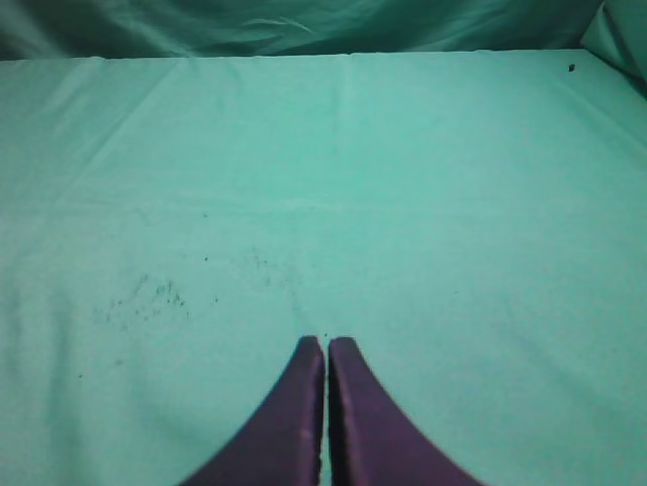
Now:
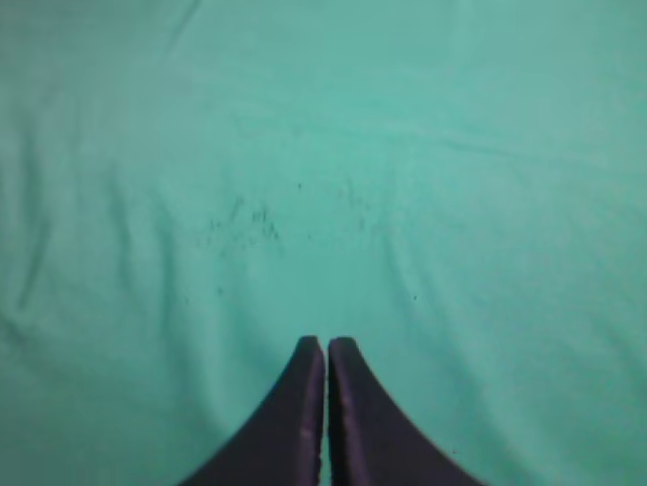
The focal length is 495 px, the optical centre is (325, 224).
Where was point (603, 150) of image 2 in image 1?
[477, 198]
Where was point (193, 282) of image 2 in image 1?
[89, 358]
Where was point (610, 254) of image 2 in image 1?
[500, 273]
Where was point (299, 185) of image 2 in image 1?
[205, 259]
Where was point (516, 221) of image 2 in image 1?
[412, 259]
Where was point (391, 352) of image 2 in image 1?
hidden
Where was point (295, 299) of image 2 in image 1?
[201, 356]
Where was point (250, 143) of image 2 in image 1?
[155, 232]
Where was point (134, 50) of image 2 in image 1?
[45, 176]
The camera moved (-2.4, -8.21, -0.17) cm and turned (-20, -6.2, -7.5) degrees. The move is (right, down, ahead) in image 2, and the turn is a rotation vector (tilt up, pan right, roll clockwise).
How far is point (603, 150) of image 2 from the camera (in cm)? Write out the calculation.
Match in image 1: (477, 198)
Lens distortion: small
Corrected for the turn = (477, 198) rotated by (20, 6.2, 7.5) degrees = (568, 36)
Disparity in y = 36 - 150 = -114 px
Pixels from centre = 36 - 224 = -188 px
Depth = (focal length * move down - pixels from centre * move ahead) / disparity = (495 * (-8.21) - (-188) * (-0.17)) / (-114) = (-4063.95 - 31.96) / (-114) = -4095.91 / (-114) = 35.9 cm
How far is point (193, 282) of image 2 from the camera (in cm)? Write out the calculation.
Match in image 1: (89, 358)
Lens distortion: small
Corrected for the turn = (89, 358) rotated by (20, 6.2, 7.5) degrees = (153, 154)
Disparity in y = 154 - 282 = -128 px
Pixels from centre = 154 - 224 = -70 px
Depth = (focal length * move down - pixels from centre * move ahead) / disparity = (495 * (-8.21) - (-70) * (-0.17)) / (-128) = (-4063.95 - 11.9) / (-128) = -4075.85 / (-128) = 31.8 cm
